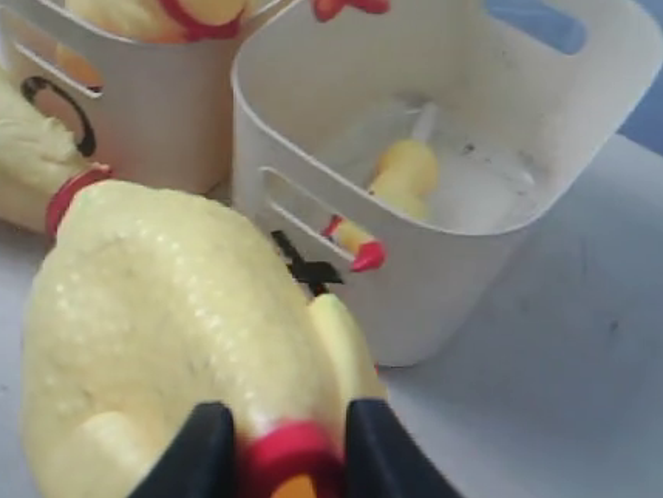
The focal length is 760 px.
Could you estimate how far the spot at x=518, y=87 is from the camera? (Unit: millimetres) 550 millimetres
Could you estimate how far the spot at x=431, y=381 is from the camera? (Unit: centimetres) 45.4 centimetres
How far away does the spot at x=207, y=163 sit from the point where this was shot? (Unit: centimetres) 47.7 centimetres
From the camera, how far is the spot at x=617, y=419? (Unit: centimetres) 46.0 centimetres
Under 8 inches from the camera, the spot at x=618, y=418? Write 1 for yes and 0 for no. 0
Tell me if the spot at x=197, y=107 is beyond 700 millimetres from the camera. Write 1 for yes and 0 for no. 0
